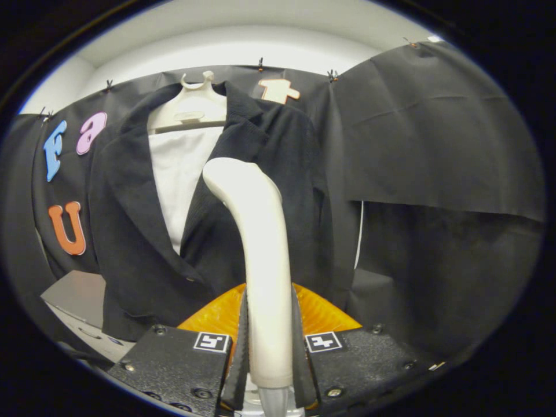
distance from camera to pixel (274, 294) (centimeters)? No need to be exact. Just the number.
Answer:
10
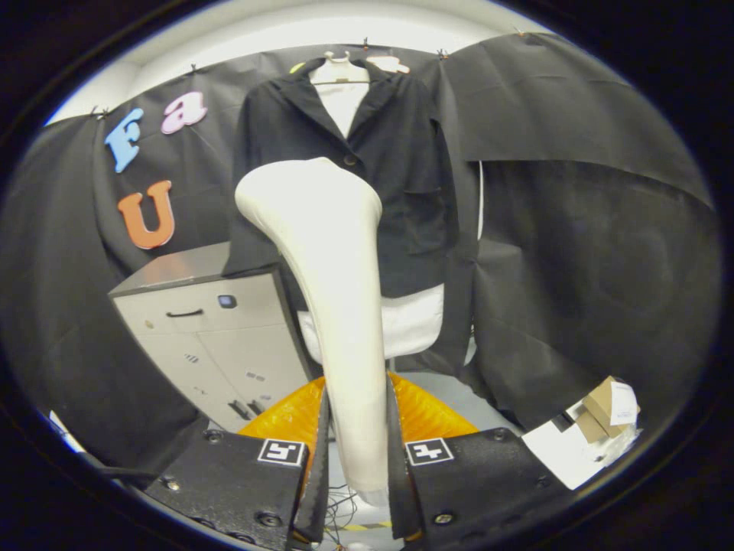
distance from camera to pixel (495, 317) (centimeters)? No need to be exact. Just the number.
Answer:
107
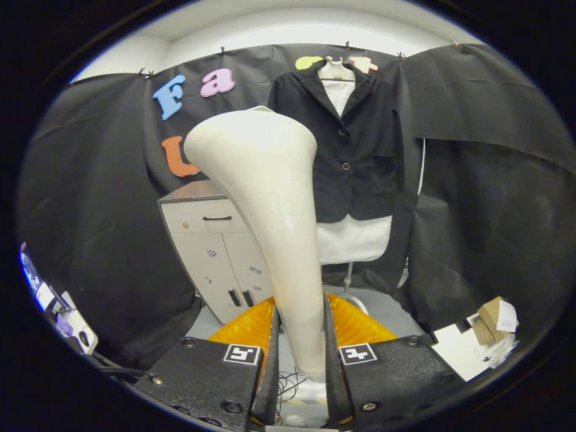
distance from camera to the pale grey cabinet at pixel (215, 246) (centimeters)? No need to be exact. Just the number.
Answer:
70
